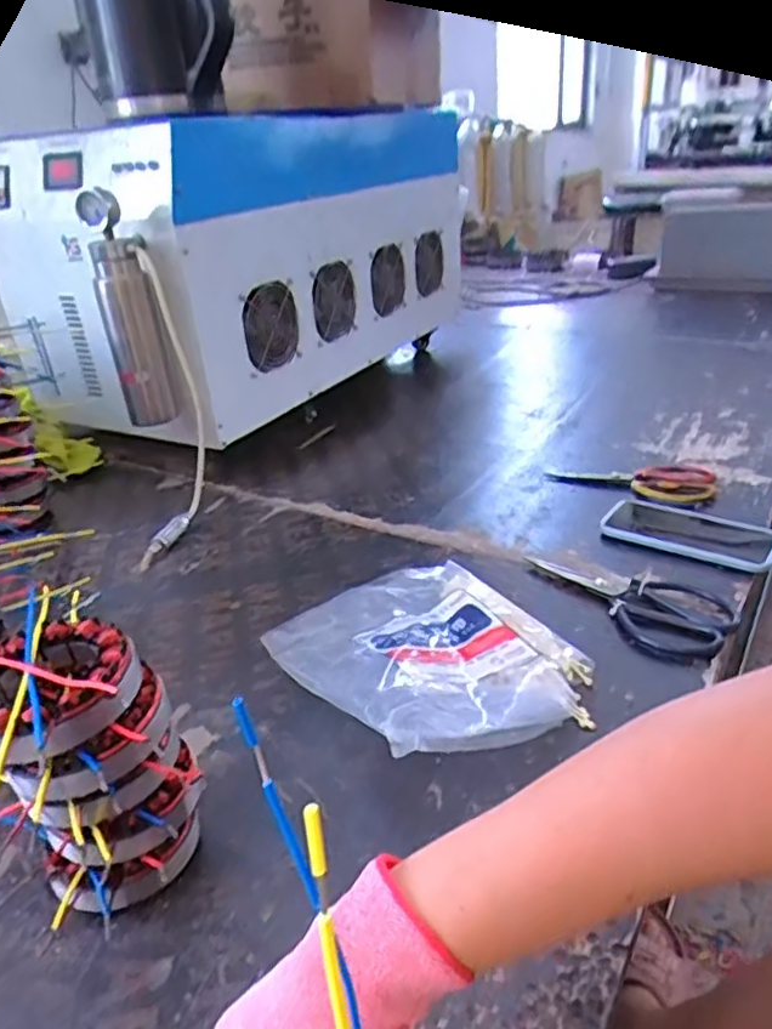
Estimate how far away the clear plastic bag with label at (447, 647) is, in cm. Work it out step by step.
Endpoints: (261, 638), (594, 728)
Real size ≈ 28.0 cm
Size in pixels = sqrt((594 - 261)^2 + (728 - 638)^2) = 345 px
Focal length ≈ 720 px
Distance = focal length * real size / size in pixels = 720 * 28.0 / 345 = 58.4 cm
